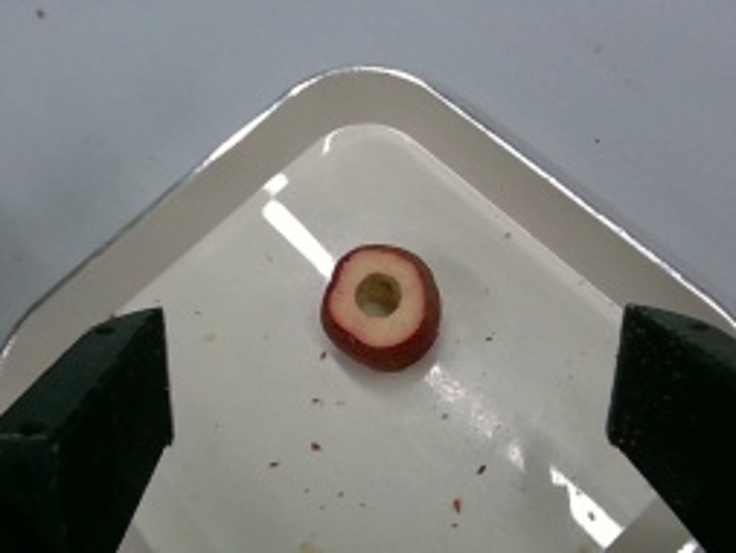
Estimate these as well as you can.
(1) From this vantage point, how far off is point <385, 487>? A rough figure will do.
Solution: Approximately 15 centimeters
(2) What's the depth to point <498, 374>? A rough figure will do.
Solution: Approximately 16 centimeters
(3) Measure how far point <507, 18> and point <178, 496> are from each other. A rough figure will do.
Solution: Approximately 18 centimeters
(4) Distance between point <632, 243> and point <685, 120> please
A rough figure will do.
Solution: Approximately 6 centimeters
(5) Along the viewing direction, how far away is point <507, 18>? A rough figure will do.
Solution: Approximately 21 centimeters
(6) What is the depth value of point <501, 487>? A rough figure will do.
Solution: Approximately 15 centimeters
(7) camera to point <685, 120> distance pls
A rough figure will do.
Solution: Approximately 19 centimeters
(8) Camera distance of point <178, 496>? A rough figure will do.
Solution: Approximately 16 centimeters
